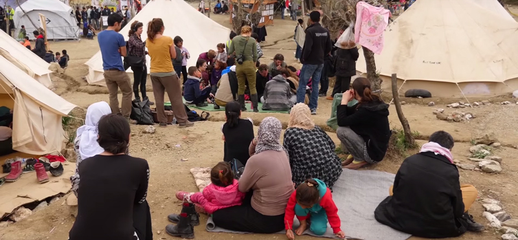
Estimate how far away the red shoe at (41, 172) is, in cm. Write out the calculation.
Opposite edges: (37, 162), (44, 182)
Actual size across the line of sight ≈ 23.4 cm
Apparent size = √((44 − 37)² + (182 − 162)²) = 21 px
Focal length ≈ 450 px
Depth = focal length × actual size ÷ apparent size = 450 × 23.4 ÷ 21 = 501.4 cm
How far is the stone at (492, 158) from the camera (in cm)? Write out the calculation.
Opposite edges: (485, 156), (502, 161)
Actual size across the line of sight ≈ 21.1 cm
Apparent size = √((502 − 485)² + (161 − 156)²) = 18 px
Depth = focal length × actual size ÷ apparent size = 450 × 21.1 ÷ 18 = 527.5 cm
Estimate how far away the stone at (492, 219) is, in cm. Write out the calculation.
Opposite edges: (483, 211), (499, 228)
Actual size across the line of sight ≈ 20.8 cm
Apparent size = √((499 − 483)² + (228 − 211)²) = 23 px
Depth = focal length × actual size ÷ apparent size = 450 × 20.8 ÷ 23 = 407.0 cm
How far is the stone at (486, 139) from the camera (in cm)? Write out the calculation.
Opposite edges: (475, 143), (495, 136)
Actual size across the line of sight ≈ 29.8 cm
Apparent size = √((495 − 475)² + (143 − 136)²) = 21 px
Depth = focal length × actual size ÷ apparent size = 450 × 29.8 ÷ 21 = 638.6 cm
